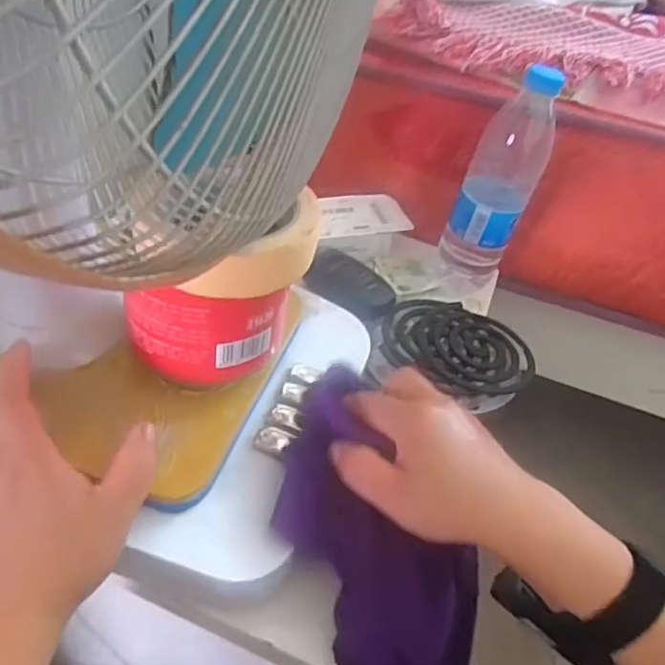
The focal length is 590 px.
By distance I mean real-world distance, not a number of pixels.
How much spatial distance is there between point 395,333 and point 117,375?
0.816 feet

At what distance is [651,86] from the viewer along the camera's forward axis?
23.62 inches

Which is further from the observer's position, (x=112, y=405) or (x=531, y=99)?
(x=531, y=99)

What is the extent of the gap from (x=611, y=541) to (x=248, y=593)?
0.203 m

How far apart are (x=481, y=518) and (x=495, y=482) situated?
22mm

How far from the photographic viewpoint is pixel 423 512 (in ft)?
1.097

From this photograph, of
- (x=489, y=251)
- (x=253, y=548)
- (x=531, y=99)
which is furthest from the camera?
(x=489, y=251)

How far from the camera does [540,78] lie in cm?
49.1

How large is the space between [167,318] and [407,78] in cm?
42.6

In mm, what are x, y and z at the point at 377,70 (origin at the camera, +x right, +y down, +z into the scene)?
(48, -280, 625)

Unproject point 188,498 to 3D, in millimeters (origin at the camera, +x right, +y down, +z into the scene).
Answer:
(-84, 96, 344)

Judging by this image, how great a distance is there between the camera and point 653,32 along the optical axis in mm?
668

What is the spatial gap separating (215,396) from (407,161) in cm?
38.7

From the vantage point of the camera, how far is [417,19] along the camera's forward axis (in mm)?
604

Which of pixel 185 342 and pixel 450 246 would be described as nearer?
pixel 185 342

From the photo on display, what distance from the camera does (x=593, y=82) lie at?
1.952ft

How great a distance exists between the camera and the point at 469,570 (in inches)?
15.32

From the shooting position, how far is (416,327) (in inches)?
21.03

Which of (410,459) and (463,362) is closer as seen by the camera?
(410,459)

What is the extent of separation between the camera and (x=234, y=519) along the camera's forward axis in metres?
0.346

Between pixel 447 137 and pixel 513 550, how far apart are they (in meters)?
0.448

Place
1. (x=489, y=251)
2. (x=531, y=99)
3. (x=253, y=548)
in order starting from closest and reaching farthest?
(x=253, y=548)
(x=531, y=99)
(x=489, y=251)

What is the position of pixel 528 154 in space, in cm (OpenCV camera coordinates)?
(17.5, -15.9, 52.6)
